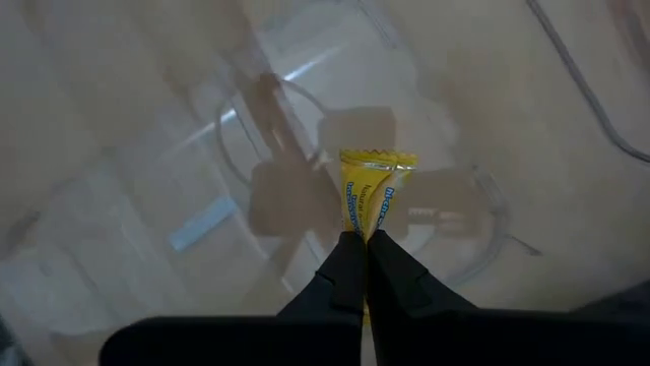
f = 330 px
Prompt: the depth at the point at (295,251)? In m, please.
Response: 0.156 m

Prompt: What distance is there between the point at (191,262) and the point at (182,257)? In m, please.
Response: 0.005 m

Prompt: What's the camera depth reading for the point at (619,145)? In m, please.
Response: 0.136 m

